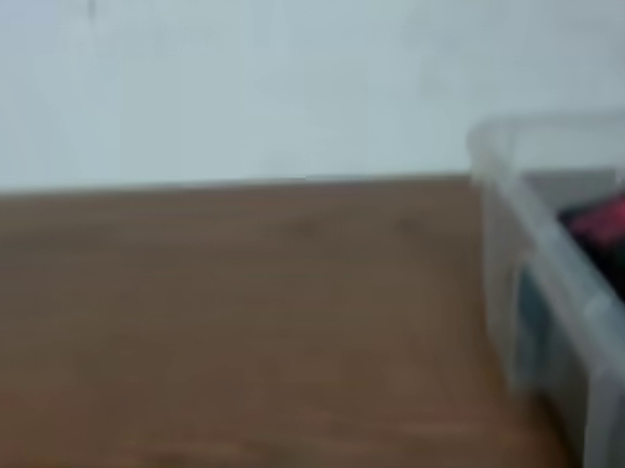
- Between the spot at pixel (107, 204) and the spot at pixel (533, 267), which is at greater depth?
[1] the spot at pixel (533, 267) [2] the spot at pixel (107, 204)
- 2
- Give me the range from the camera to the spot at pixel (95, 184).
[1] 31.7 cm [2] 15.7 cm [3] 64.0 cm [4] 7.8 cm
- 3
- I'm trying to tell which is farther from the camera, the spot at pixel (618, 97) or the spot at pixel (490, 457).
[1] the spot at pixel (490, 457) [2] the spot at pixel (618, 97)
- 2
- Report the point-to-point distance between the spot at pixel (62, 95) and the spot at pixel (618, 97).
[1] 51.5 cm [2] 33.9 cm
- 1
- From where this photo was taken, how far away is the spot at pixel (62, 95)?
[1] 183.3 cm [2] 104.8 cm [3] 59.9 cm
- 3
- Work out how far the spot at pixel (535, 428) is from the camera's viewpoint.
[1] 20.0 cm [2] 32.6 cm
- 2
